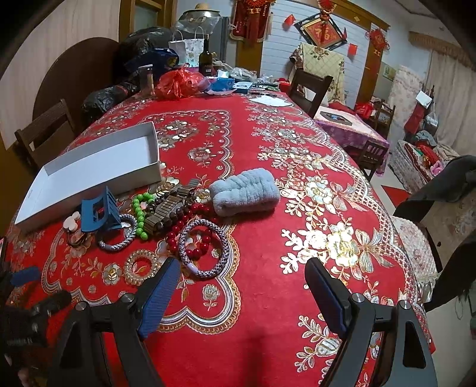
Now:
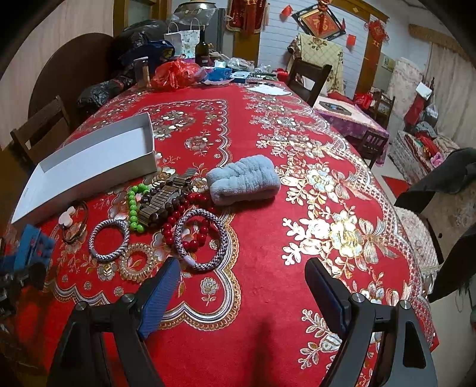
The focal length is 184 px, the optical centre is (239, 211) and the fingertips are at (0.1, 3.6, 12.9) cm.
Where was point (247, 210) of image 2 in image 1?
[248, 221]
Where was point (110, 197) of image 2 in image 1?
[115, 205]
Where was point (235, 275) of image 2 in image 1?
[235, 282]
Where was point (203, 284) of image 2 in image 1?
[205, 290]
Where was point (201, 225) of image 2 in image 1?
[204, 235]
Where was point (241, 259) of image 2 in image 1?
[241, 268]
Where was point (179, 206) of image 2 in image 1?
[183, 216]
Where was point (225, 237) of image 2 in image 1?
[226, 246]
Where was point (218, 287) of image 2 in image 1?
[219, 293]
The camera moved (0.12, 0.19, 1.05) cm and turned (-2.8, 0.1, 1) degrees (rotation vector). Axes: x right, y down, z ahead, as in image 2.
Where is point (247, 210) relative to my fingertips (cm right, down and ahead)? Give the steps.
Match in image 1: (248, 221)
Lens distortion: small
Without the rotation = (248, 221) rotated by (2.8, -0.1, -1) degrees = (248, 212)
Shift in y = 212 - 210 = 2 px, too small to triangulate
Depth ~ 21.5 cm
Right of the camera = (x - centre x) * depth / focal length = (247 - 239) * 21.5 / 184 = 0.9 cm
Down from the camera = (y - centre y) * depth / focal length = (210 - 211) * 21.5 / 184 = -0.1 cm
From the fingertips = (right, down, depth) - fingertips = (0.9, -0.1, 21.5) - (0.1, 3.6, 12.9) = (0.8, -3.7, 8.6) cm
Between the fingers? no
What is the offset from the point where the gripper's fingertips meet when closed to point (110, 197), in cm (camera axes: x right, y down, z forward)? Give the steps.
Match in image 1: (115, 205)
Lens distortion: too large to triangulate
Depth ~ 21.6 cm
Right of the camera ~ -18.5 cm
Down from the camera ~ -2.0 cm
From the fingertips = (right, down, depth) - fingertips = (-18.5, -2.0, 21.6) - (0.1, 3.6, 12.9) = (-18.6, -5.6, 8.7) cm
Between the fingers? no
